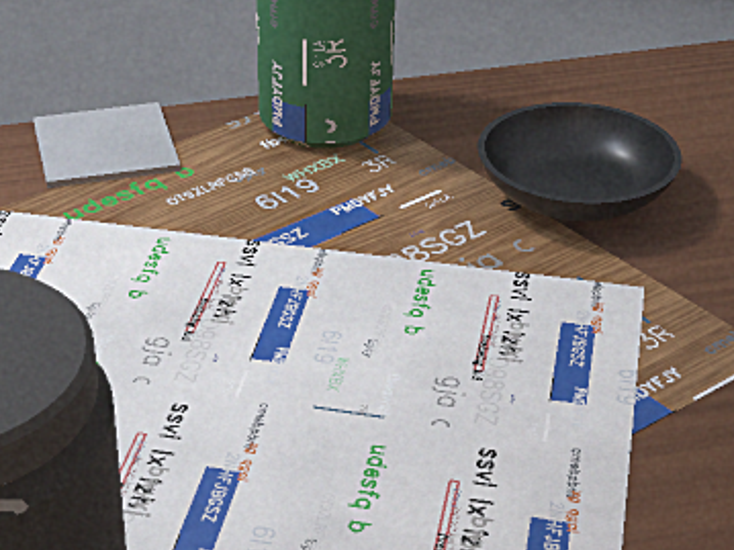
Seen from the camera, the bowl at (579,160) lies further off than the surface at (575,387) by about 12.7 cm.
Seen from the camera, the surface at (667,221) lies further off than the surface at (62,332) by about 30.9 cm.
Seen from the camera, the surface at (551,11) lies further off than the tile at (105,144) by about 208.9 cm.
In this image, the depth of the surface at (248,105) is roughly 78.1 cm.
The range from the camera to the surface at (158,295) is 64.8 cm.
By my estimate, the surface at (15,260) is 66.7 cm from the camera.
The distance separating the tile at (105,144) and the surface at (248,105) is roughly 7.8 cm.
